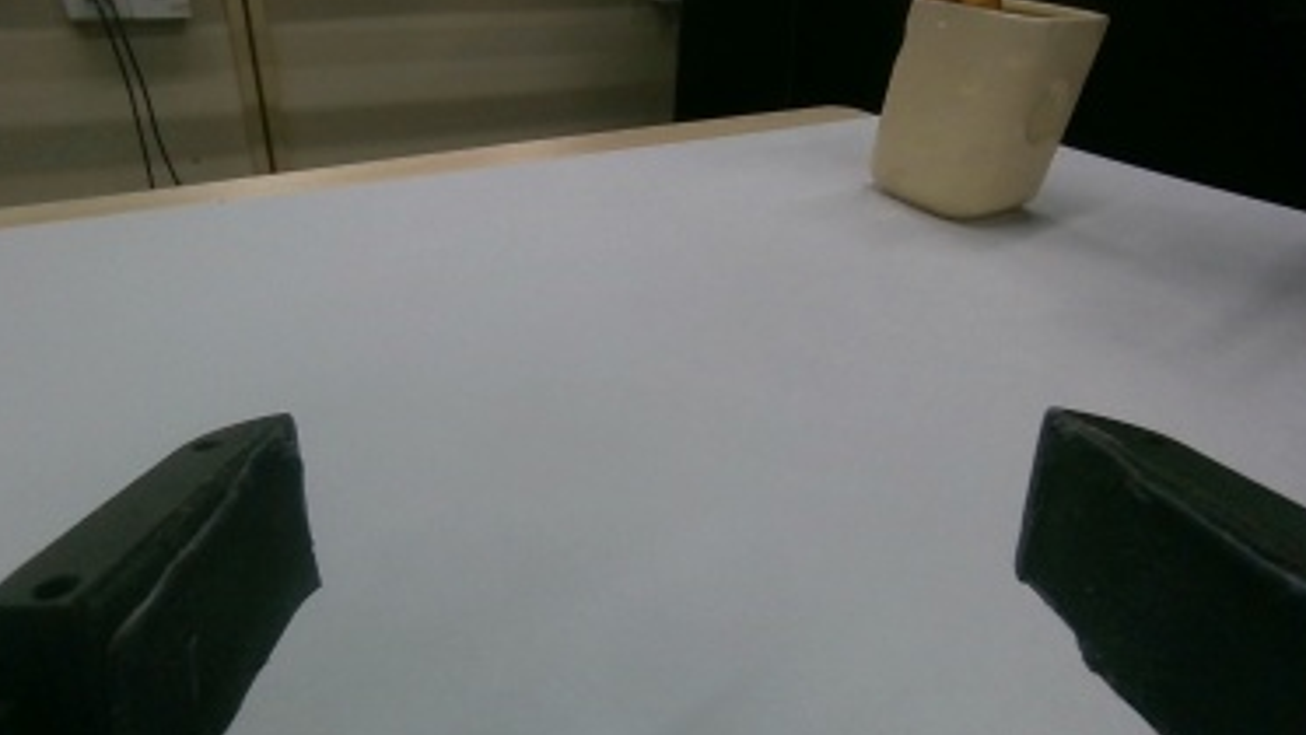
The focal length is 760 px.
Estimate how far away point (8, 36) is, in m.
1.11
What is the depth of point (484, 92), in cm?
162.8
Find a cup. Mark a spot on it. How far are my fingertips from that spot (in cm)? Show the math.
Where the fingertips would meet: pixel (654, 443), depth: about 11.4 cm
Cup: pixel (985, 106), depth: about 39.9 cm
Forward = object depth - fingertip depth = 39.9 - 11.4 = 28.5 cm
Right of the fingertips: about 20.0 cm
Down from the fingertips: about -15.9 cm
Total distance = sqrt(forward^2 + right^2 + down^2) = sqrt(28.5^2 + 20.0^2 + (-15.9)^2) = 38.3 cm
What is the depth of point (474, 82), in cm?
160.1
